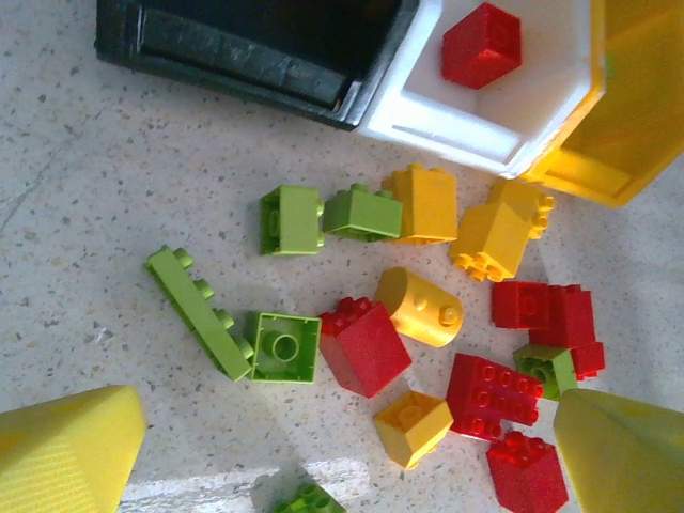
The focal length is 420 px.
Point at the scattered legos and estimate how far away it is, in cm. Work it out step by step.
Location: (364, 347)
Edge pixels: (337, 301), (384, 387)
Apparent span = √((384 − 337)² + (387 − 301)²) = 98 px
Physical span ≈ 5.2 cm
Distance = focal length × physical span / apparent span = 420 × 5.2 / 98 = 22.3 cm
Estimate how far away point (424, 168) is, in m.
0.27
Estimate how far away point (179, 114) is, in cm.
20.4
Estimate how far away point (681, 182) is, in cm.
43.7
